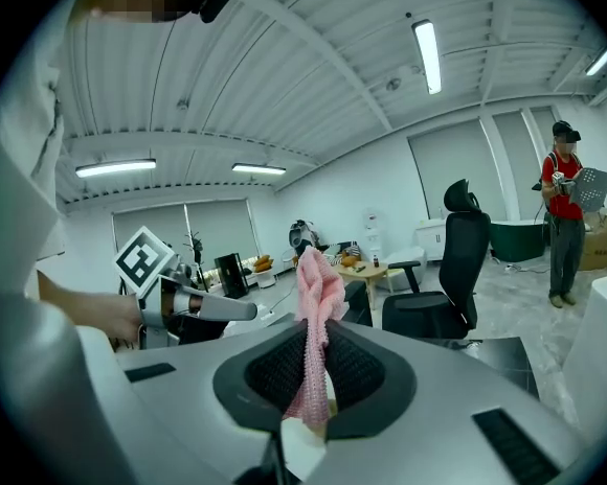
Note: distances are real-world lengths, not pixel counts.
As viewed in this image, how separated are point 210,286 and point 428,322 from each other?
4.114 metres

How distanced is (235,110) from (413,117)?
121.66 inches

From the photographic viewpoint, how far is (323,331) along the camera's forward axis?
3.75 inches

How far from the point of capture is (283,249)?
4918 mm

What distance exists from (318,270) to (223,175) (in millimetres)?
4092

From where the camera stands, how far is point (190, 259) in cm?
330.3

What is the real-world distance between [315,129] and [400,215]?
235.7 centimetres

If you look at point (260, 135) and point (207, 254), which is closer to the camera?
point (260, 135)

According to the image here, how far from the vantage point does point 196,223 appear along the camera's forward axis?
3.457 metres

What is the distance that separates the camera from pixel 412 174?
2561 millimetres

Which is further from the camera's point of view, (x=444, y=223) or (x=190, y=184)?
(x=190, y=184)

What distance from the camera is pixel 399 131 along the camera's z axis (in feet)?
8.275

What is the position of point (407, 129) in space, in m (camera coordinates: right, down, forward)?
(2.070, -2.346, 2.404)

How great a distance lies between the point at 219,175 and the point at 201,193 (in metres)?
0.682

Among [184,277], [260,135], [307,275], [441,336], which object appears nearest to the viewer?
[307,275]

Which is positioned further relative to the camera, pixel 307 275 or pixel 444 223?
pixel 444 223

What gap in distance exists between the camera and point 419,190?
100.17 inches

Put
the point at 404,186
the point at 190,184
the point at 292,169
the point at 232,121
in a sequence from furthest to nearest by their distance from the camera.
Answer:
1. the point at 292,169
2. the point at 190,184
3. the point at 404,186
4. the point at 232,121

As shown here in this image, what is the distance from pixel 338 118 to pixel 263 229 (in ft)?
11.114

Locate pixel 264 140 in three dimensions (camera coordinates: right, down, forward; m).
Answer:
(-0.732, -1.824, 2.538)

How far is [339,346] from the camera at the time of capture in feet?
0.260

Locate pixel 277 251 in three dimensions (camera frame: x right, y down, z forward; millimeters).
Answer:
(-783, 271, 4806)

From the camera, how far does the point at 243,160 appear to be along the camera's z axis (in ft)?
9.903
